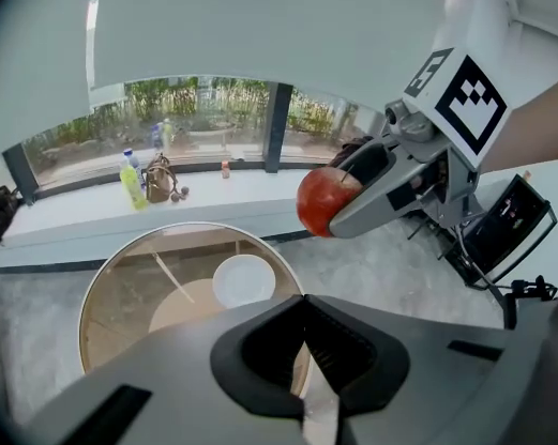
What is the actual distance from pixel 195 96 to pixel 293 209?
81.4 centimetres

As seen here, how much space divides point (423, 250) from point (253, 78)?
6.314 feet

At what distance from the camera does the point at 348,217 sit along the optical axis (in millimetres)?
129

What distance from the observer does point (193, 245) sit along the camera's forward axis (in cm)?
54.7

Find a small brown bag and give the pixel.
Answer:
[160, 180]

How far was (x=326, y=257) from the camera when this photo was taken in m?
1.077

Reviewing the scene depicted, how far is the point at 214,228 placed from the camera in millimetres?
543

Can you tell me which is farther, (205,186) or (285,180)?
(285,180)

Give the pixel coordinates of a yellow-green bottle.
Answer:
(134, 184)

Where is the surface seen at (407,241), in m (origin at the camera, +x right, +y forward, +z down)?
(1.259, 1.291, 0.196)

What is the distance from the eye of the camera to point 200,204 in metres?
0.700

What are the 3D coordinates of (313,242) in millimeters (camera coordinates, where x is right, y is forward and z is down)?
(249, 1162, 147)

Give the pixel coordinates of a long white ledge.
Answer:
(91, 227)

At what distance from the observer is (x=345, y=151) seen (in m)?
1.018

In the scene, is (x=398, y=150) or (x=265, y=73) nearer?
(x=398, y=150)

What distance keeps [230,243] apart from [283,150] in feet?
2.466

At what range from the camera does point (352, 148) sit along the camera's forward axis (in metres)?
0.998

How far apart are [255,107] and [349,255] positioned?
3.811 ft

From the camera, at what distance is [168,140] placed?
0.808m
